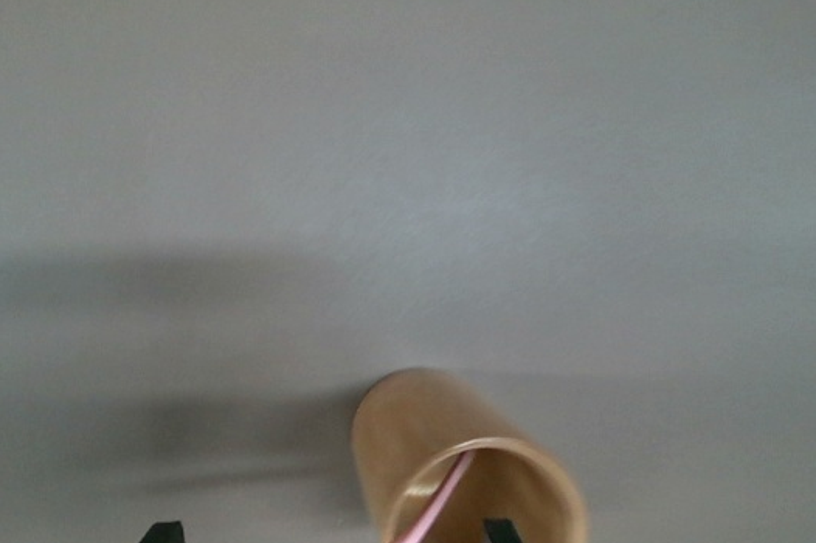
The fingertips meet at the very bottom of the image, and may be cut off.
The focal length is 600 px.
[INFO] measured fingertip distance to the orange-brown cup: 105 mm
